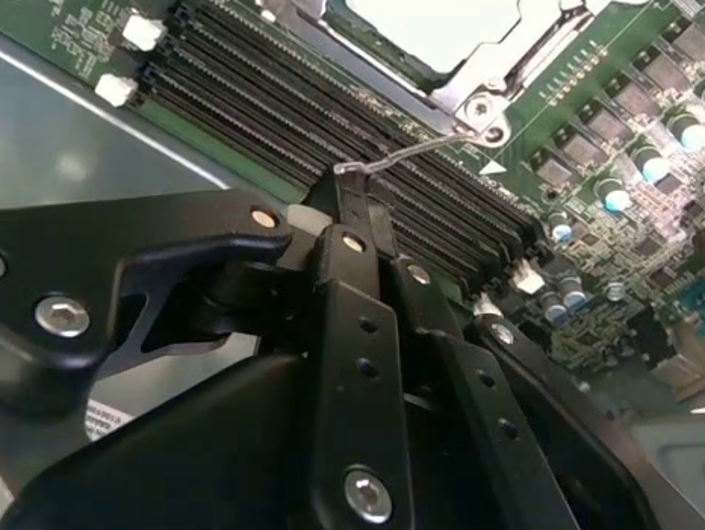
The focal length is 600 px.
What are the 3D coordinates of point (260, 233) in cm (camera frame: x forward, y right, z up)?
(10.4, -1.6, 0.5)

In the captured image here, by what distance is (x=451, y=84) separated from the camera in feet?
0.578

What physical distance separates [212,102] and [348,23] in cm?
5.0

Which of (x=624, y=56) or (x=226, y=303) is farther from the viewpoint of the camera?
(x=624, y=56)

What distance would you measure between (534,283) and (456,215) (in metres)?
0.035

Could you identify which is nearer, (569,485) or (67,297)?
(67,297)

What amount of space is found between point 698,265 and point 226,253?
193mm

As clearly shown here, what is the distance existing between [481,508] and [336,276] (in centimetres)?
4.4

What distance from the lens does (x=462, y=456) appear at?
8.3 cm

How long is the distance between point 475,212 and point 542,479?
0.464 feet

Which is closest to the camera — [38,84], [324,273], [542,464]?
[542,464]

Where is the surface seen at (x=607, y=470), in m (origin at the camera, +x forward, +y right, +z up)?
(0.097, 0.039, -0.032)

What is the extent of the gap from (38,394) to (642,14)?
0.177 m

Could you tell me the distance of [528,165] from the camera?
20.1cm

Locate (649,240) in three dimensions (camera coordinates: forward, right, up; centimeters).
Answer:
(21.9, 10.5, 0.9)

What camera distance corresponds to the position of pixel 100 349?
68 mm

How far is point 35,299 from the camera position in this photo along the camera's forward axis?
0.068m

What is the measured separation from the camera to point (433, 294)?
121 mm

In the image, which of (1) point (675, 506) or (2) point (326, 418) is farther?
(1) point (675, 506)

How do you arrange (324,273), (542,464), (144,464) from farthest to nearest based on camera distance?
(324,273)
(542,464)
(144,464)

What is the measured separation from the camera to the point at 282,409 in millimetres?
78

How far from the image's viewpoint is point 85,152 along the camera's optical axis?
18.5cm

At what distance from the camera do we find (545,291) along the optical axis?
0.771ft
